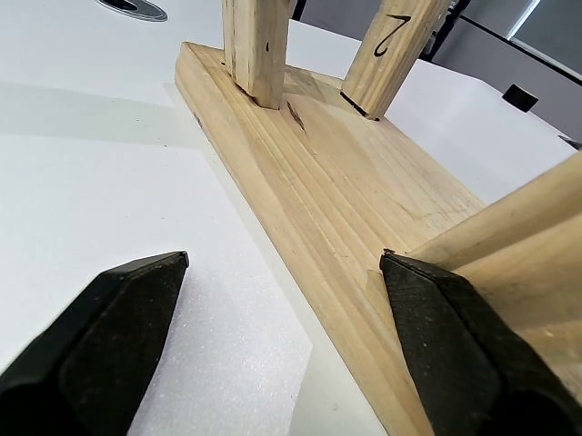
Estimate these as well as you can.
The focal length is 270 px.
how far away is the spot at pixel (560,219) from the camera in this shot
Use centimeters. about 6.1 cm
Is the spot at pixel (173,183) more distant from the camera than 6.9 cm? yep
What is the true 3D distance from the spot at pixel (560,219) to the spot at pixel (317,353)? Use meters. about 0.078 m
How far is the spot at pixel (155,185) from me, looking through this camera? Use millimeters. about 123 mm
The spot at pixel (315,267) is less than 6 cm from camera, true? nope
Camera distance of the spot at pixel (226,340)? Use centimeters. about 9.2 cm
